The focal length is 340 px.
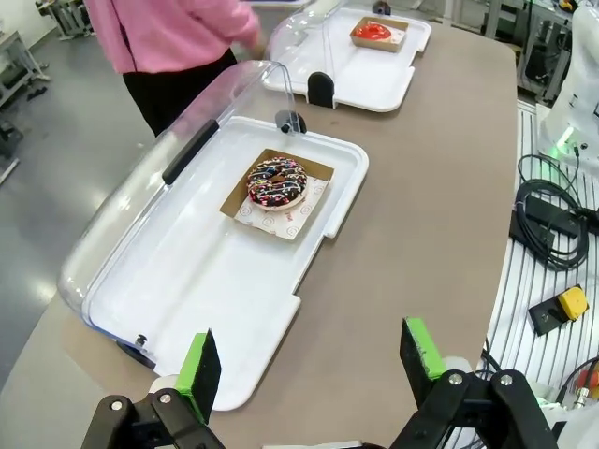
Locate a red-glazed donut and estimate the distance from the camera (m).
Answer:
(372, 30), 0.747 m

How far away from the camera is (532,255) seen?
59.3cm

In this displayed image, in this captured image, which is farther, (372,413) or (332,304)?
(332,304)

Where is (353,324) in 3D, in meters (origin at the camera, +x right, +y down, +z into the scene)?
(0.071, 0.125, 0.429)

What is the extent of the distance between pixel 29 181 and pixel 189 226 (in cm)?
253.3

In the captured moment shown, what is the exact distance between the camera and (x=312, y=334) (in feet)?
1.40

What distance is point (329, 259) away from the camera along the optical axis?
48.0 centimetres

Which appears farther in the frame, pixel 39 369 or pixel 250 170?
pixel 39 369

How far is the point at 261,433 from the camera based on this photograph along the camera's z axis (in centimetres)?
36.6

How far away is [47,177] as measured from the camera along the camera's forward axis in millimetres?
2058

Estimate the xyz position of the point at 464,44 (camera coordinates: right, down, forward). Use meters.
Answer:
(0.458, -0.512, 0.761)

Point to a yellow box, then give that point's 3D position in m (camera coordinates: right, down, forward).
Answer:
(562, 304), at (0.515, 0.147, 0.506)

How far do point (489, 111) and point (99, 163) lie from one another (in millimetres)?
2283

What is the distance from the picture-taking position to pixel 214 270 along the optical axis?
1.579 feet

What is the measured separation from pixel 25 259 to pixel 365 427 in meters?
2.27

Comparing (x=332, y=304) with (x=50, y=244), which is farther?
(x=50, y=244)

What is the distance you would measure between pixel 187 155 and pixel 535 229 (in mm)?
689

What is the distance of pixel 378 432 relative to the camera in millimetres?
354

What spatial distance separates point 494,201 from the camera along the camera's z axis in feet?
1.65
